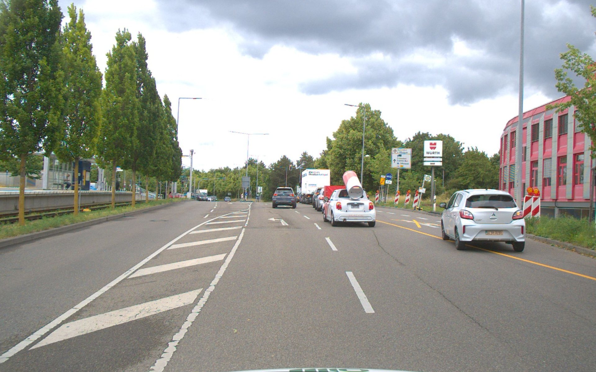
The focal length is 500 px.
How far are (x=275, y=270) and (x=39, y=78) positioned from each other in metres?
12.5

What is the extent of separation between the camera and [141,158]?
105 feet

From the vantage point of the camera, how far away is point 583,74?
1394 cm

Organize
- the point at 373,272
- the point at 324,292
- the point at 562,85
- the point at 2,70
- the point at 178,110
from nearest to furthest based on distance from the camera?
the point at 324,292
the point at 373,272
the point at 562,85
the point at 2,70
the point at 178,110

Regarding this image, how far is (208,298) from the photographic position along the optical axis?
6.58 meters

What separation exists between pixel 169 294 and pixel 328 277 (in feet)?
9.11

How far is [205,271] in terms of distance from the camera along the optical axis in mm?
8693

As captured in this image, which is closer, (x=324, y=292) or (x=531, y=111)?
(x=324, y=292)

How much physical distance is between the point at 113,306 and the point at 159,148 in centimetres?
3300

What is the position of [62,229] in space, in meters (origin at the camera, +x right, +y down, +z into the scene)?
(-7.14, 1.31, 14.88)

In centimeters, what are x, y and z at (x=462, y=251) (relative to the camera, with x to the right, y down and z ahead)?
(382, 157, 1199)

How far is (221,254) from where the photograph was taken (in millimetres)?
10707

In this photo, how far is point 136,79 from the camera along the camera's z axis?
88.4 ft

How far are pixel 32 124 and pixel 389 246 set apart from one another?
1154cm

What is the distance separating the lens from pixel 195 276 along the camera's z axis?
812cm

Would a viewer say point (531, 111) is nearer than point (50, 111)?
No

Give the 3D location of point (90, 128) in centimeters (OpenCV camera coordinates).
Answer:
(-893, -220, 2111)

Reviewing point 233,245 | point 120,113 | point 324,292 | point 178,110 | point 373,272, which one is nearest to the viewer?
point 324,292

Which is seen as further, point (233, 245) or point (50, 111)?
point (50, 111)

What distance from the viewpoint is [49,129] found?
15.8m

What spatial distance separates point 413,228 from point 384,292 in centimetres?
1155

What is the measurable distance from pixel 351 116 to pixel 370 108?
8.75 feet

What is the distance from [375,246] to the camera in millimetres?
12774
